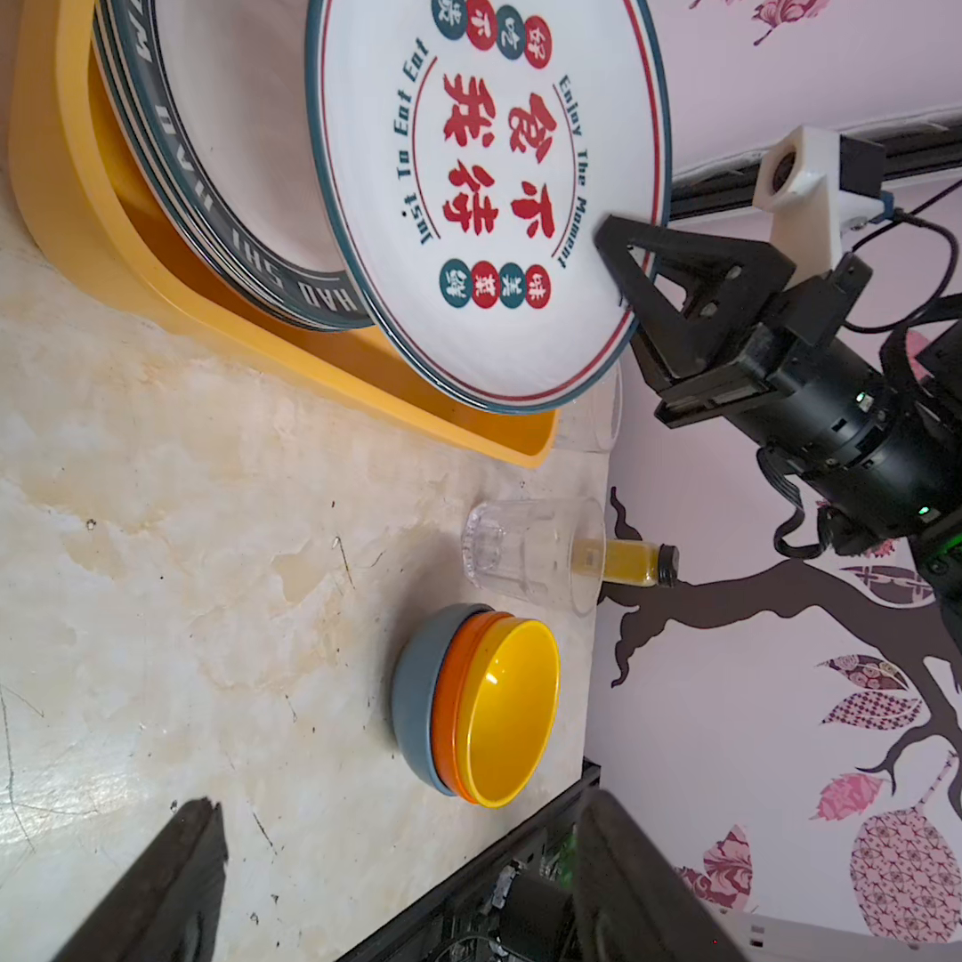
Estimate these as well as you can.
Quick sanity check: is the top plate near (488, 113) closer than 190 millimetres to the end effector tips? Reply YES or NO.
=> NO.
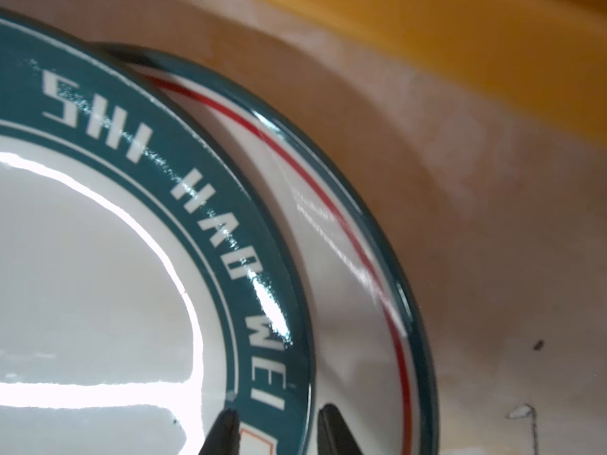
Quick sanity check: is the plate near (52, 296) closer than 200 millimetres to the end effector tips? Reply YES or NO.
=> YES.
